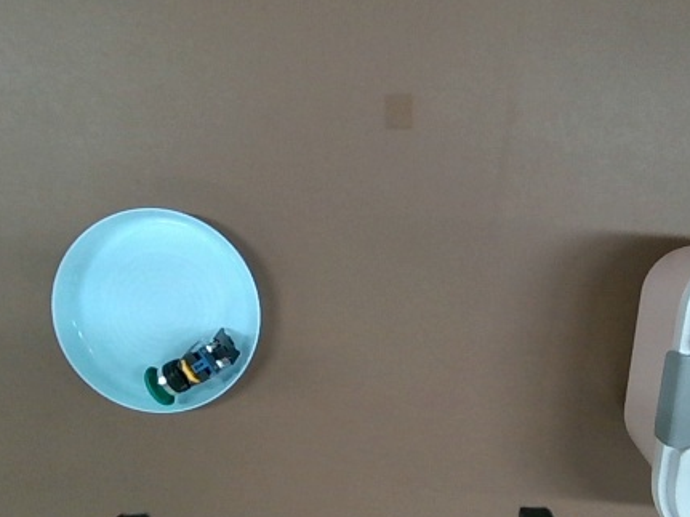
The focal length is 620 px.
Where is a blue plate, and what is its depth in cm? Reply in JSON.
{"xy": [135, 300], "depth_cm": 55.7}
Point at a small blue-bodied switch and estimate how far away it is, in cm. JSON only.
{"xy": [199, 362], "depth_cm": 53.1}
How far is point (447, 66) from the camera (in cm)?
52.6
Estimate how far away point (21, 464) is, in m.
0.586
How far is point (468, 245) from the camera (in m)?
0.550
